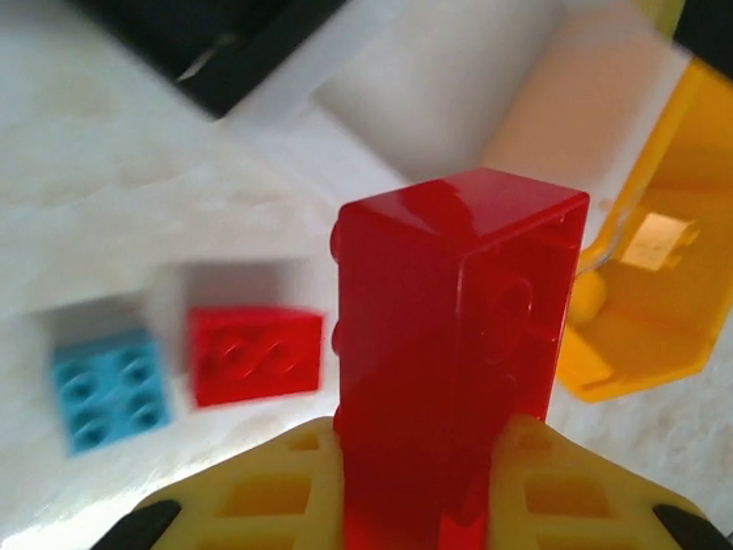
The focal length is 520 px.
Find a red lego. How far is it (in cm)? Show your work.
Pixel: (249, 352)
Edge pixels: (188, 358), (321, 354)
Span in the image = √((321 − 188)² + (358 − 354)²) = 133 px
Physical span ≈ 4.8 cm
Distance from the camera = focal length × physical span ÷ span in the image = 520 × 4.8 ÷ 133 = 18.8 cm
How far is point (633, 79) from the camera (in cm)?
20.7
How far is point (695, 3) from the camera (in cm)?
10.9
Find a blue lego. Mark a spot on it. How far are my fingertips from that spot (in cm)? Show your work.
Where the fingertips would meet: pixel (415, 447), depth ≈ 9.4 cm
Blue lego: pixel (109, 380), depth ≈ 16.4 cm
Forward = object depth − fingertip depth = 16.4 − 9.4 = 7.0 cm
Right of the fingertips ≈ -9.8 cm
Down from the fingertips ≈ 0.5 cm
Straight-line distance = √(forward² + right² + down²) = √(7.0² + (-9.8)² + 0.5²) = 12.1 cm
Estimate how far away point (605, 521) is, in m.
0.059
